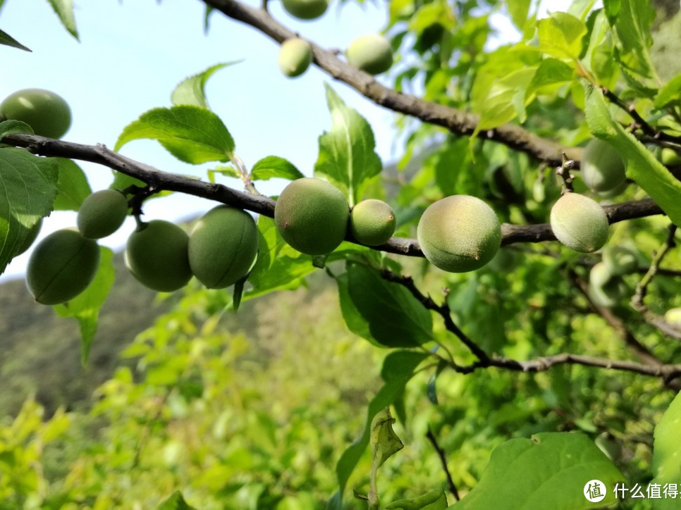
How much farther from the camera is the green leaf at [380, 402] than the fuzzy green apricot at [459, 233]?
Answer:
1.8 inches
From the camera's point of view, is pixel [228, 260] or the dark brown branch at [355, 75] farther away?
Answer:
the dark brown branch at [355, 75]
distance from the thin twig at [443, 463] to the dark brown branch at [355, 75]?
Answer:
6.7 inches
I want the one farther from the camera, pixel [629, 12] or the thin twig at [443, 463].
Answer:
the thin twig at [443, 463]
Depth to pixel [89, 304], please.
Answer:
8.7 inches
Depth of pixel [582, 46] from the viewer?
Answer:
8.1 inches
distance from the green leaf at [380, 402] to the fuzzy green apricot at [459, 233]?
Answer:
2.9 inches
